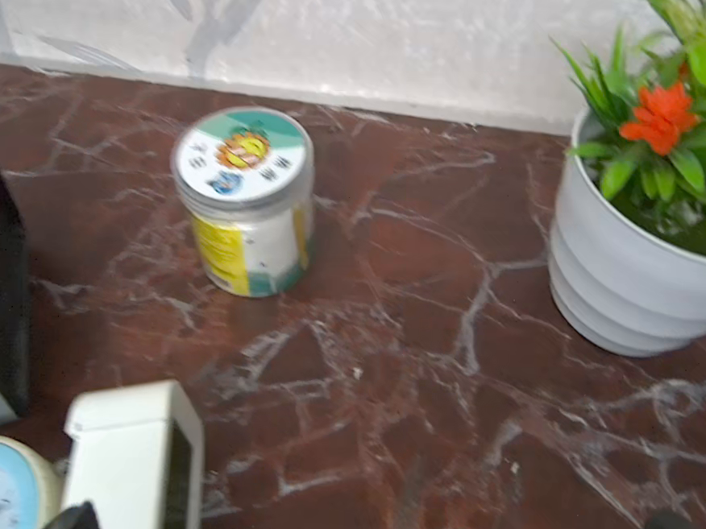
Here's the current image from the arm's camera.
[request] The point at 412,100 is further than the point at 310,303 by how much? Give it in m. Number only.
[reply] 0.146
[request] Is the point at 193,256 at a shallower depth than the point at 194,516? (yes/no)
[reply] No.
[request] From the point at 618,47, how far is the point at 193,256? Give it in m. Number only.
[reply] 0.298
